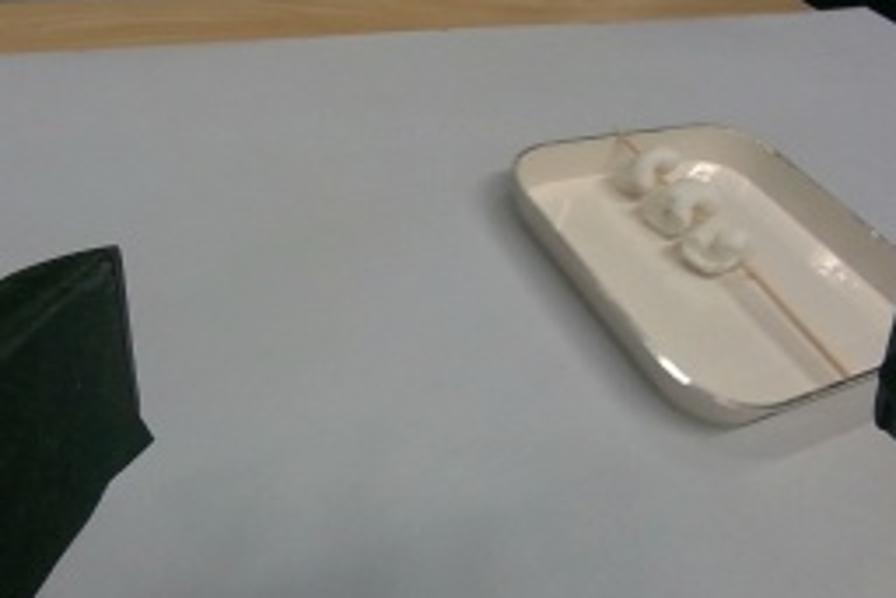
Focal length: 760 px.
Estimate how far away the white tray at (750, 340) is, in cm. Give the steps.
Physical size ≈ 15.3 cm
Edges: (561, 141), (853, 381)
Size in pixels = √((853 - 561)² + (381 - 141)²) = 378 px
Distance = focal length × physical size / size in pixels = 760 × 15.3 / 378 = 30.8 cm
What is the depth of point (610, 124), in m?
0.405
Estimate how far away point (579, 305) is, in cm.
29.2
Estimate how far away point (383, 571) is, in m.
0.201
